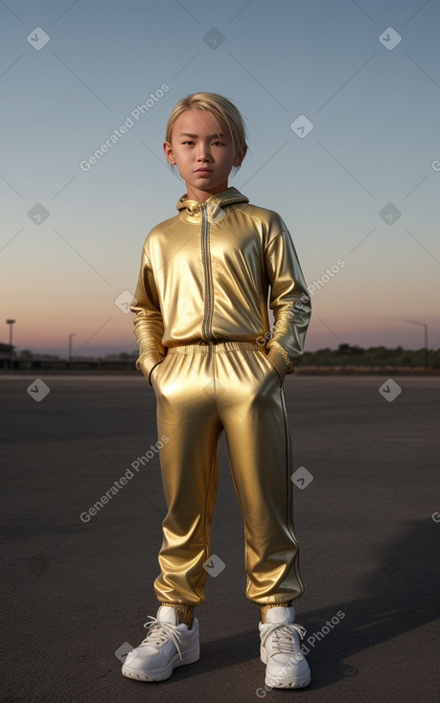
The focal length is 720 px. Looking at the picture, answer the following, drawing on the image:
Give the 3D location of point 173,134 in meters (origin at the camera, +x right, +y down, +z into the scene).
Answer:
(-0.20, -0.94, 3.14)

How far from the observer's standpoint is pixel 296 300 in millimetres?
3006

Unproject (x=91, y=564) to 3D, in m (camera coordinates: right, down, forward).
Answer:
(-0.75, 1.25, 4.23)

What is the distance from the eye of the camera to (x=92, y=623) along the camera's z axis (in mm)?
3305

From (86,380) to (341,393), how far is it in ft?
62.3

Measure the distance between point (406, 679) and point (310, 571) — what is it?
1.43 m

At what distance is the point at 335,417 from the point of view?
47.3 ft

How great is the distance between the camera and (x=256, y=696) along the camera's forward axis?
8.52 ft

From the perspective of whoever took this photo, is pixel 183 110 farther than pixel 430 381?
No

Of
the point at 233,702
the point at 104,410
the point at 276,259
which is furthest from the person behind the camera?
the point at 104,410

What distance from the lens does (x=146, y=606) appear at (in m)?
3.54

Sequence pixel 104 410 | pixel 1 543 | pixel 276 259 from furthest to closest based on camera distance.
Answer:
pixel 104 410 → pixel 1 543 → pixel 276 259

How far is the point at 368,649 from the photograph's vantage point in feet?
10.1

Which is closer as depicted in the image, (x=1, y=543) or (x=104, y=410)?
(x=1, y=543)

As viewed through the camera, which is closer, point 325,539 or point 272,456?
point 272,456

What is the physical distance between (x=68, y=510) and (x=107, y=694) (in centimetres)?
314

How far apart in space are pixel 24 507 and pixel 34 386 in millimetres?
23672

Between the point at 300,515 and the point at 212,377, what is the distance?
10.1 ft

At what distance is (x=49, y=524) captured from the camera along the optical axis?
5.20 meters

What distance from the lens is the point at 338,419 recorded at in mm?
13734

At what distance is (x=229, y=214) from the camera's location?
306 centimetres

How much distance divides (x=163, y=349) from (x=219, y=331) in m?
0.35

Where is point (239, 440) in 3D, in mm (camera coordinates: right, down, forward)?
(77, 356, 2900)
